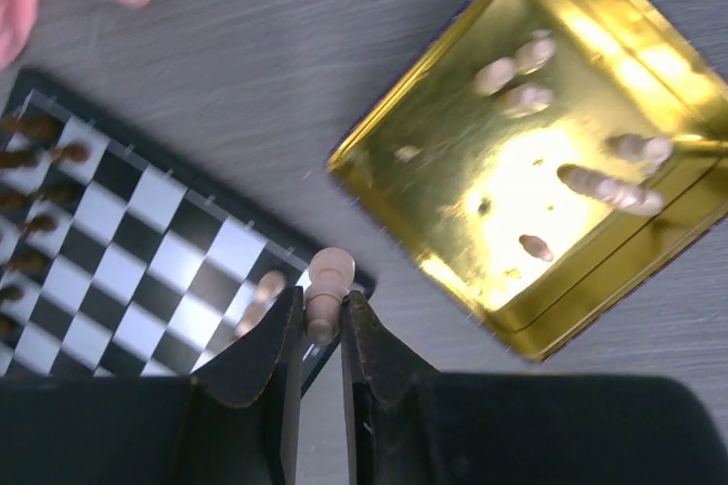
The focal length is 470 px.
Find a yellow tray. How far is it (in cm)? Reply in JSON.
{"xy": [445, 165], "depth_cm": 29.9}
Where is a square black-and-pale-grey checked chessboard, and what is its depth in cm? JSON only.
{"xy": [161, 248], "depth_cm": 32.6}
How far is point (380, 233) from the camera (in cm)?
31.8
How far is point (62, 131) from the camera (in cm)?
31.8
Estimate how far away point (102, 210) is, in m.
0.326
